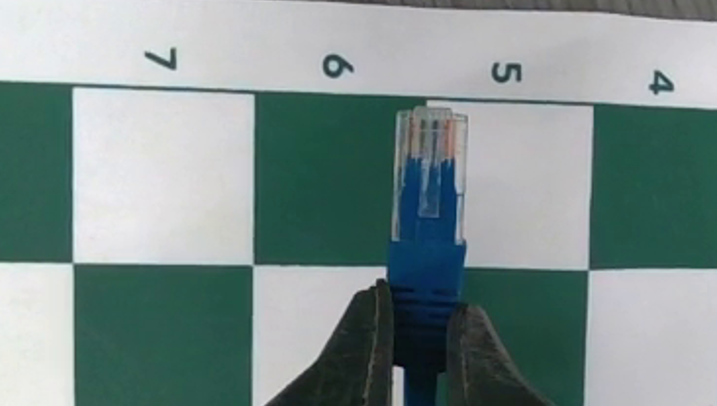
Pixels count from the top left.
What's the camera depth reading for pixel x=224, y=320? 185 mm
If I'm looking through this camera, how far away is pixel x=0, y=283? 182 mm
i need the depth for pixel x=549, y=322 189 mm
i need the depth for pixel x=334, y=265 186 mm
